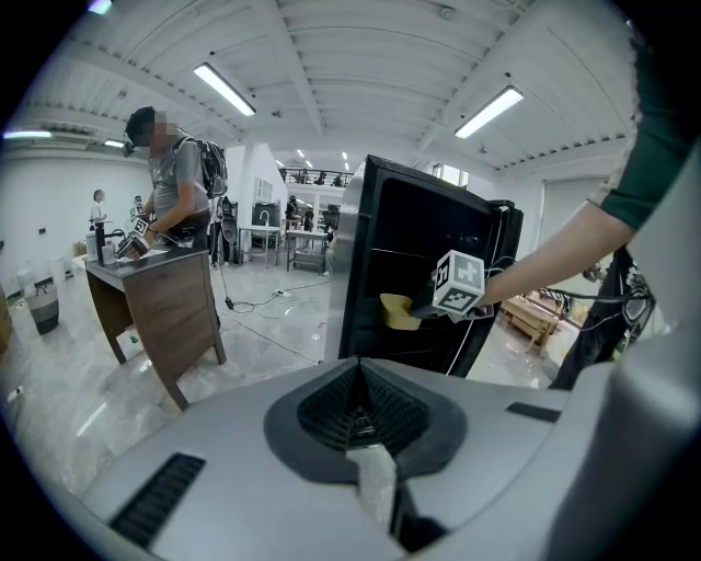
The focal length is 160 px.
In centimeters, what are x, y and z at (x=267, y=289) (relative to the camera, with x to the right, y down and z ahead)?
(-113.8, 12.8, 205.1)

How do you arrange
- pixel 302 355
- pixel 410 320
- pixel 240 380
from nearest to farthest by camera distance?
pixel 410 320, pixel 240 380, pixel 302 355

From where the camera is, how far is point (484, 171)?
2.495 meters

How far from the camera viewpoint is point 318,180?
3.771m

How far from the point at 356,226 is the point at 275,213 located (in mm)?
3481

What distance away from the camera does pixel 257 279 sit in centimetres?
230.1

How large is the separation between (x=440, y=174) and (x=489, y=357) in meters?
5.311

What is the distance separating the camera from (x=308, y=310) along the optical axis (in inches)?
68.67

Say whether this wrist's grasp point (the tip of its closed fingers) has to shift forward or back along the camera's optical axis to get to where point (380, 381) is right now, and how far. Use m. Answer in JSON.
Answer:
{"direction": "back", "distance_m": 0.026}

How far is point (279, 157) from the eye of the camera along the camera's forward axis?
3.565 metres

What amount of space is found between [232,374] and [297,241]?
281.9 centimetres

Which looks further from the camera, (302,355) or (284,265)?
(284,265)

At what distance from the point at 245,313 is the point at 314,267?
1.940 m

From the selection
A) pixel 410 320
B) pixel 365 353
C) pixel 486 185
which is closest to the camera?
pixel 410 320

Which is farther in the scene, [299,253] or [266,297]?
[299,253]

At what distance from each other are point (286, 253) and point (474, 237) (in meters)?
3.760

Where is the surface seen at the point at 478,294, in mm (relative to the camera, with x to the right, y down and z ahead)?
(192, 22, 220)

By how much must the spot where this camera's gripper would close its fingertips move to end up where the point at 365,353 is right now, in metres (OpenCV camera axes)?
(0.027, 0.164, 0.356)

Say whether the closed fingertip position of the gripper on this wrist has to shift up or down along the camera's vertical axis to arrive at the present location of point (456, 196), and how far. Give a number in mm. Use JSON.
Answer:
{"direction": "up", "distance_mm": 230}

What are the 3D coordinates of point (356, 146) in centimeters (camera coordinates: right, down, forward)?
(5.3, -245.1, 253.9)

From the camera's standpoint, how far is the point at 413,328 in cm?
41.9

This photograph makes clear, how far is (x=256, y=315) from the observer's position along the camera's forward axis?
148.2 centimetres

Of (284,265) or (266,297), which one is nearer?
(266,297)

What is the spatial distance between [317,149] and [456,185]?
10.919 ft

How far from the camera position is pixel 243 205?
275.5cm

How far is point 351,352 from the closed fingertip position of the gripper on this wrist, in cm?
27.5

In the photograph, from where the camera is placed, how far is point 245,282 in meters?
2.139
